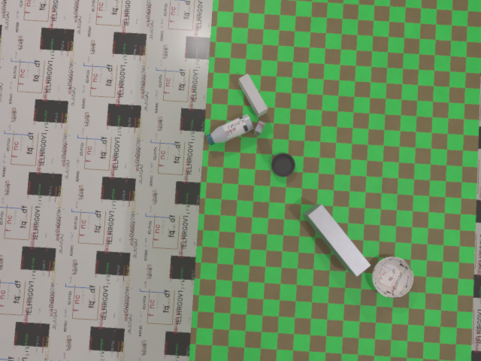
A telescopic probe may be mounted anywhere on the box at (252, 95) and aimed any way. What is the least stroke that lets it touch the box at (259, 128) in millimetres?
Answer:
20
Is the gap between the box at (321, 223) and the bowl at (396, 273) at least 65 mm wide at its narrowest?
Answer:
No
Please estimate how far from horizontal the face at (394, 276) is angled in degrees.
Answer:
0
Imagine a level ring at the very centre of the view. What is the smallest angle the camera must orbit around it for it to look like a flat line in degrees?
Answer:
87
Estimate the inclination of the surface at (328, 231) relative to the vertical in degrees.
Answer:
90
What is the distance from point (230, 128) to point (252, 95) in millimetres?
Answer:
105
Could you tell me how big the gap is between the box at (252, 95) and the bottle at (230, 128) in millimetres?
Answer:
24
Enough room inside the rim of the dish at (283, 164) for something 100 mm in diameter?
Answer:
No
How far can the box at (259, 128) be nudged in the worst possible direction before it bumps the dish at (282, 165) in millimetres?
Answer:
68
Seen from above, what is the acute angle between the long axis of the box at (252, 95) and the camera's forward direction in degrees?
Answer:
29
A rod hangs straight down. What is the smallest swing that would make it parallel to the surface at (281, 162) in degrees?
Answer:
90
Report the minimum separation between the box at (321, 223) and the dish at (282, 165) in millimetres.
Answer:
103
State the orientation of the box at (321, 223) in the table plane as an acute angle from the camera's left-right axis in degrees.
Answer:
51
